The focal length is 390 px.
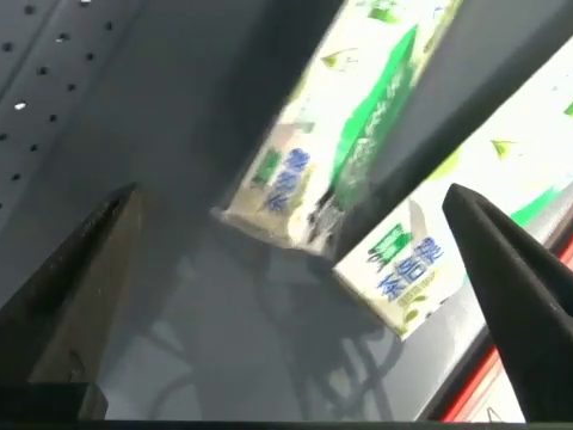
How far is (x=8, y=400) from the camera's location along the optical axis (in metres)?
0.060

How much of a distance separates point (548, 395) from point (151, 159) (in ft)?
0.747

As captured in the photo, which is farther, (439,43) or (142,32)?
(142,32)

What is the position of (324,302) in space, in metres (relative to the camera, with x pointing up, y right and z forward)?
(-0.046, 0.020, 0.207)

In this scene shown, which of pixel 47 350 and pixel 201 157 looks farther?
pixel 201 157

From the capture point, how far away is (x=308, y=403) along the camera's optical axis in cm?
20.1

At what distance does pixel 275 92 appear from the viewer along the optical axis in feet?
0.764

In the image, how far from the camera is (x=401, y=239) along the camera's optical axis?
154 mm

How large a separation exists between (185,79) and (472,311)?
0.688 ft

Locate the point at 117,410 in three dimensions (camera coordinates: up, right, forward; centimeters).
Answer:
(-11.9, -10.3, 22.8)

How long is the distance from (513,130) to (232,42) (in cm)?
16.9

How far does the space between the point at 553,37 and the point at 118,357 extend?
0.293 m

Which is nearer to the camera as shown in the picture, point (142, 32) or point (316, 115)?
point (316, 115)

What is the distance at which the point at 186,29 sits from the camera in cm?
24.6

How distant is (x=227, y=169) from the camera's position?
23.3 cm

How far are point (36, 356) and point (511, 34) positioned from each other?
0.234 m

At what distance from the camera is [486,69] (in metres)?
0.202

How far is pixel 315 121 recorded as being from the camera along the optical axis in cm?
17.1

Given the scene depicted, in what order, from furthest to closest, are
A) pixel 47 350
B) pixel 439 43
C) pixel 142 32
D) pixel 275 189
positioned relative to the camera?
pixel 142 32 > pixel 439 43 > pixel 275 189 > pixel 47 350

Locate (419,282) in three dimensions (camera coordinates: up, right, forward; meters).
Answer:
(-0.026, 0.051, 0.153)

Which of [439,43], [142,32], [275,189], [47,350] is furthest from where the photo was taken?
[142,32]

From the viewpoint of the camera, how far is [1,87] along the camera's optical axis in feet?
0.710
